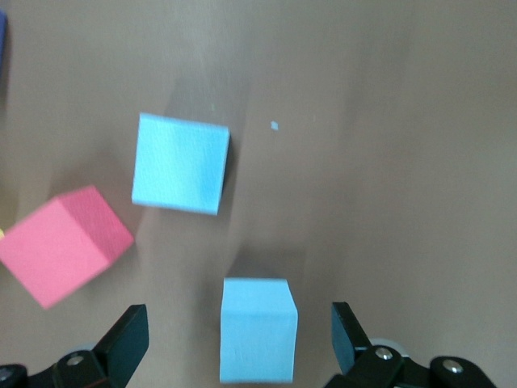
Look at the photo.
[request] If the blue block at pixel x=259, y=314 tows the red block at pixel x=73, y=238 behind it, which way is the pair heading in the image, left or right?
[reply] right
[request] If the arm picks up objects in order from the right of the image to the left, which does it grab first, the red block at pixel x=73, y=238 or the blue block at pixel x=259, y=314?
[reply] the blue block
